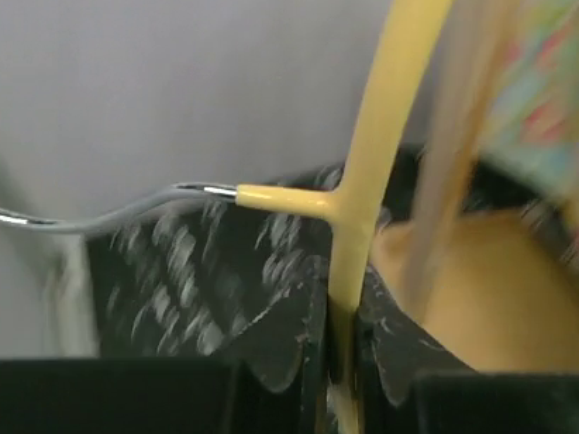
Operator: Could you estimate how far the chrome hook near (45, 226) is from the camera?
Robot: 72.0cm
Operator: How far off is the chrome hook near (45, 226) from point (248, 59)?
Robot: 33.0cm
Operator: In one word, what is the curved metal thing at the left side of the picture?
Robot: Hook
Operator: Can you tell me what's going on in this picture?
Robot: A yellow piece with a curved metal rod attached is seen up close between dark gripper fingers, with blurry patterned and colourful things behind it.
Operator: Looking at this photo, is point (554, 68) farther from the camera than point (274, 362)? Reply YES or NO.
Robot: YES
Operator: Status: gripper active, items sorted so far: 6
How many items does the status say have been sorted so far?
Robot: 6 items
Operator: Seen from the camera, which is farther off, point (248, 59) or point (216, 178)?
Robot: point (216, 178)
